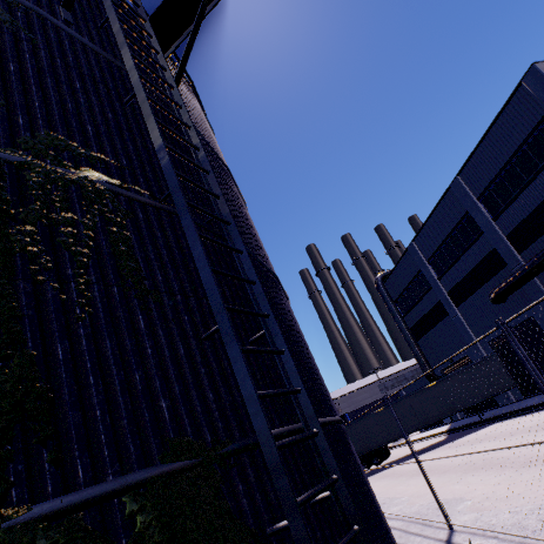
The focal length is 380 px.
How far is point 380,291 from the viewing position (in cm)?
3823

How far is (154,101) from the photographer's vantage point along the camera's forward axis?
231 inches

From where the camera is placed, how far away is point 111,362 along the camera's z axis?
320 cm

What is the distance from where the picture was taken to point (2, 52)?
15.4 feet

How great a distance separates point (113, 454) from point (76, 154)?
3.19 metres

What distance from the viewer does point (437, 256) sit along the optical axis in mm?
30313

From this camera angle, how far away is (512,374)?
2584cm

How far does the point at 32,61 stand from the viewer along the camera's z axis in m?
4.91

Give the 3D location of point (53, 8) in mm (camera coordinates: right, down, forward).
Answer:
(-3145, -3813, 6016)

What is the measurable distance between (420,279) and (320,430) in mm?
32122

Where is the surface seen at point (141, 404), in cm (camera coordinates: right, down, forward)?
(-106, 110, 315)

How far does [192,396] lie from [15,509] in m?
1.51

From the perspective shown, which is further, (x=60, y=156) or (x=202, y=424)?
(x=60, y=156)

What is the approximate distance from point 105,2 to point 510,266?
982 inches

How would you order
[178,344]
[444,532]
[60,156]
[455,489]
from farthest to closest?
[455,489] → [444,532] → [60,156] → [178,344]

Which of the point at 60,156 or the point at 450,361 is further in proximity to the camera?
the point at 450,361

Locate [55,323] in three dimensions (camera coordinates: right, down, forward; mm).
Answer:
(-1695, 423, 3127)

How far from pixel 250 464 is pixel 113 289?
6.96 ft

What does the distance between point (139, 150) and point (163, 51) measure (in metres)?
4.32

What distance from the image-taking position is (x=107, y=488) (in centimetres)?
260

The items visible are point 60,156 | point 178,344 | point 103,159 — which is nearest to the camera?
point 178,344

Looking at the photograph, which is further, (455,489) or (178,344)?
(455,489)

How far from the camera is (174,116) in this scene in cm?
617
